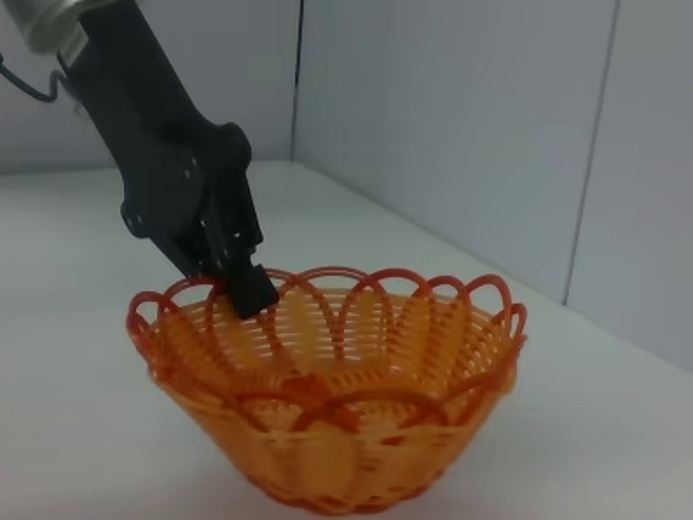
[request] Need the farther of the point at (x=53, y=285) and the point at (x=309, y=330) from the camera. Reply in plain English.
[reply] Looks like the point at (x=53, y=285).
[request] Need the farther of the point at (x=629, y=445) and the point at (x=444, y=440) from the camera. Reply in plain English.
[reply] Looks like the point at (x=629, y=445).
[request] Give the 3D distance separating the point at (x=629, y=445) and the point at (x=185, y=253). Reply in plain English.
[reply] I get 241 millimeters.
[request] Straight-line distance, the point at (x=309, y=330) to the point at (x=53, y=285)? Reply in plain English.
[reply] Best guess: 247 millimeters.
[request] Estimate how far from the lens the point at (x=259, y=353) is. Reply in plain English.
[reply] Around 463 millimeters.
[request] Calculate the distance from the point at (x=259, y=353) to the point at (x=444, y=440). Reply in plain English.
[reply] That's roughly 109 millimeters.
